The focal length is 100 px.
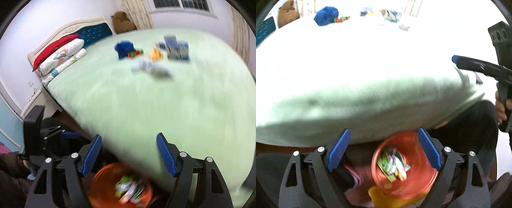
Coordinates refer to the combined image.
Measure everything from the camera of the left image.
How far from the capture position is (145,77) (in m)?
0.231

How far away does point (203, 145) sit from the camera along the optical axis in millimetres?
99

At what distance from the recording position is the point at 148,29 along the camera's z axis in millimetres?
1649

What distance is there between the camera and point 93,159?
0.082 meters

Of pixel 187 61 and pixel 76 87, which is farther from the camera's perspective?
pixel 76 87

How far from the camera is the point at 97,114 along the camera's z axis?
0.201 m

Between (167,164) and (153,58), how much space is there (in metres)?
0.323

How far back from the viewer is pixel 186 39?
1.473ft

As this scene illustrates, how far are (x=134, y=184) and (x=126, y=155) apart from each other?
0.367 meters

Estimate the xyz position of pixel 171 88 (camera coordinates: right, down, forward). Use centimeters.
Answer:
(8.6, -4.5, 18.1)

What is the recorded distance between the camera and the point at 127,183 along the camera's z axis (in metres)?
0.382

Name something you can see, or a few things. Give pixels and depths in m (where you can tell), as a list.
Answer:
- green bedsheet (144,104): 0.177 m
- crumpled pale wrapper (150,68): 0.236 m
- orange-yellow scrap (155,53): 0.298 m
- bin (102,183): 0.337 m
- brown plush toy (123,21)

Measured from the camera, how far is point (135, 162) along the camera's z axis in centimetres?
13.3

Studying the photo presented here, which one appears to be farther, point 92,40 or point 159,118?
point 92,40

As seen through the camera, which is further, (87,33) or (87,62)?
(87,33)

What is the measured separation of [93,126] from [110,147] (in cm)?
5.9

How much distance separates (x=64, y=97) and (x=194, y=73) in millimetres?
463

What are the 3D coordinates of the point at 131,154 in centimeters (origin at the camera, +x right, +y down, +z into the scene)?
(0.4, 6.4, 13.7)
